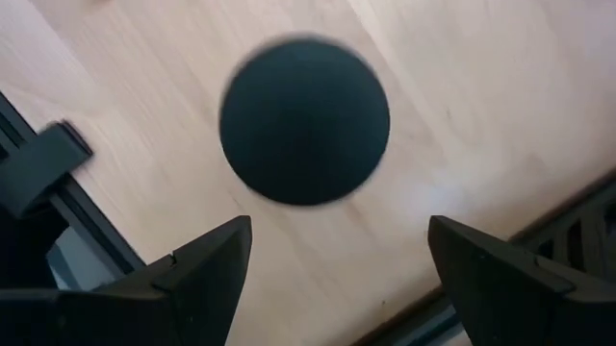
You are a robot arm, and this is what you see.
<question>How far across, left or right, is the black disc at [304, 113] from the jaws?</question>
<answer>12 mm to the left, approximately.</answer>
